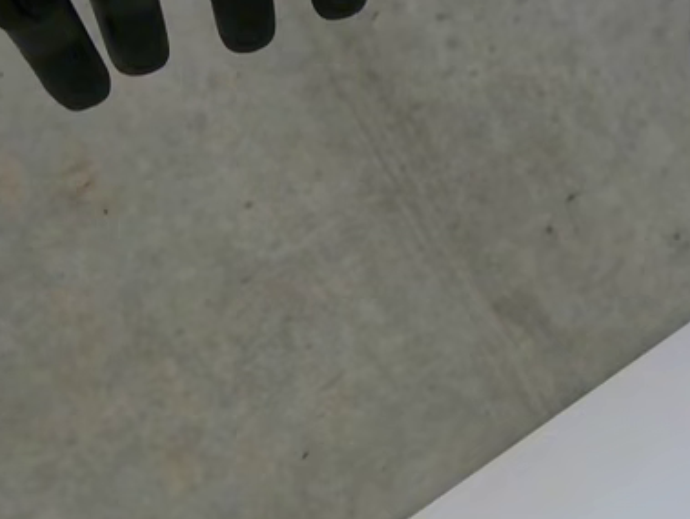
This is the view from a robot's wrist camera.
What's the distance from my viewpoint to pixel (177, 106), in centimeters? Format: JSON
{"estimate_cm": 63.8}

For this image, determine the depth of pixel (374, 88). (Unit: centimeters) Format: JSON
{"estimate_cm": 66.7}

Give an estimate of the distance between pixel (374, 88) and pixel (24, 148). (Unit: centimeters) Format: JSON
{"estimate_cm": 31.2}

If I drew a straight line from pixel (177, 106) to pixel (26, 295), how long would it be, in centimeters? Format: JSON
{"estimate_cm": 20.8}

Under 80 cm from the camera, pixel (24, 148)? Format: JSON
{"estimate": true}

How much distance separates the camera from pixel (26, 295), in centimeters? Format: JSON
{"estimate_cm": 60.8}

